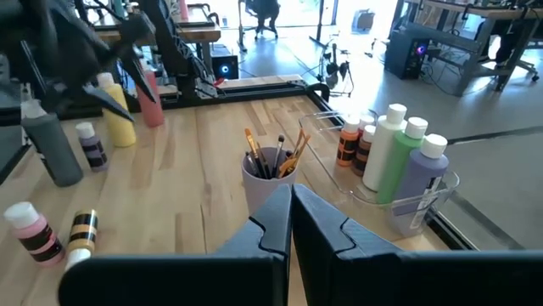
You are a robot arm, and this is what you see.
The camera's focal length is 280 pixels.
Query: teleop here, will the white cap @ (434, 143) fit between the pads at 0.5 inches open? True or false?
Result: false
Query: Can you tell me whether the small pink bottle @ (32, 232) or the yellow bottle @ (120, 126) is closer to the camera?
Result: the small pink bottle
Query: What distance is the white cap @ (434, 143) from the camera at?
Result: 35.2 centimeters
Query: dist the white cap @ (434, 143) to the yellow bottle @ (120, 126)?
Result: 59.9 centimeters
